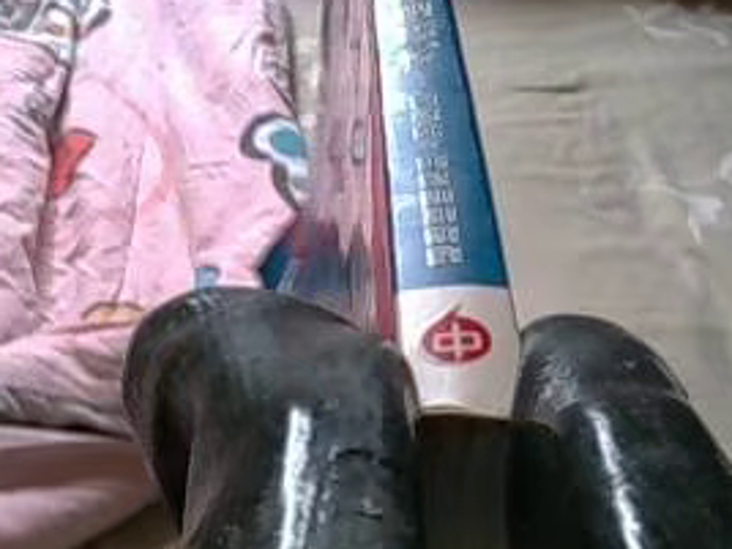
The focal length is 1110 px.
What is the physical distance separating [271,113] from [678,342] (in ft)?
0.995

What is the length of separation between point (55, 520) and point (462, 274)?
0.409 metres

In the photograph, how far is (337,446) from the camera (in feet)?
0.219

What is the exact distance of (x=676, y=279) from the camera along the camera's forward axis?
2.124ft

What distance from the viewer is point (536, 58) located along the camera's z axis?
2.837 ft

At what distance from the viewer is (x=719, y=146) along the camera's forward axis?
2.486ft

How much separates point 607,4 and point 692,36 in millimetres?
83

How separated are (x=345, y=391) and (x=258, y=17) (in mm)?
797

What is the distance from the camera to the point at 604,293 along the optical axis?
63.8 centimetres

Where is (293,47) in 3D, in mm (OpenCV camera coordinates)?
(-58, -180, 890)

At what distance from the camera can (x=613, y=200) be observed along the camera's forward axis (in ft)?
2.343

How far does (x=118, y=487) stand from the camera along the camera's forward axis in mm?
489

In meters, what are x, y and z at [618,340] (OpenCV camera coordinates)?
(0.019, 0.005, 0.082)

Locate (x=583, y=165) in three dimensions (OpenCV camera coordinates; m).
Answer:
(0.149, -0.073, 0.750)

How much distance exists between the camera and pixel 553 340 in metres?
0.084

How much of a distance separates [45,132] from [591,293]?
1.249ft

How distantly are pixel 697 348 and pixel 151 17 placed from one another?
1.722 ft

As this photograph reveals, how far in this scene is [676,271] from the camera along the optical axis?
65.2 cm
